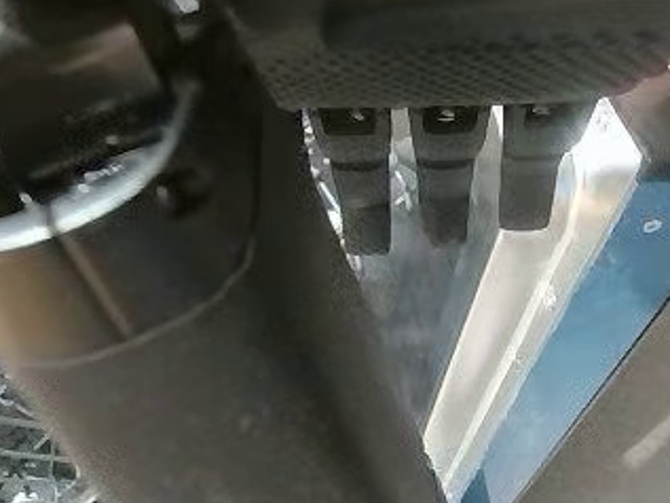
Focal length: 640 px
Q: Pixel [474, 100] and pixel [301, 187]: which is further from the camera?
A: Pixel [474, 100].
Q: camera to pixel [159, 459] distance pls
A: About 2.4 in.
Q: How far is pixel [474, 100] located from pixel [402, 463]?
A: About 1.9 in.
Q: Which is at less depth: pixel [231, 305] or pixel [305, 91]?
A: Pixel [231, 305].
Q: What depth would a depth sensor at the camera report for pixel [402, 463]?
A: About 2.9 in.
